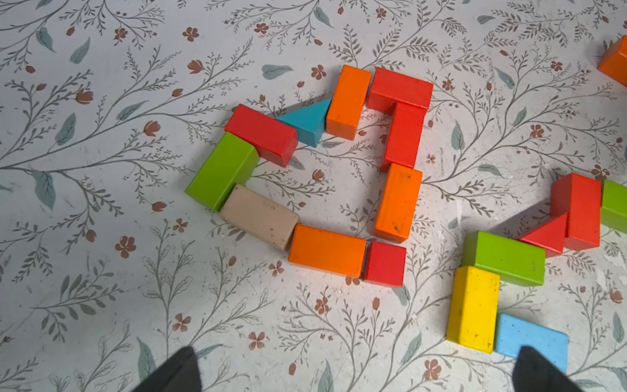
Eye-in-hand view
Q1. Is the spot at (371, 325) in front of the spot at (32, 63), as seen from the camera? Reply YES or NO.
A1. YES.

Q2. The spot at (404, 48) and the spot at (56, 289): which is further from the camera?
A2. The spot at (404, 48) is the farther one.

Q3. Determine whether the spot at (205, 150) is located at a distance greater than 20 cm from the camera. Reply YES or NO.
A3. YES.

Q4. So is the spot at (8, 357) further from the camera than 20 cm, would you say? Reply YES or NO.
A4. YES.

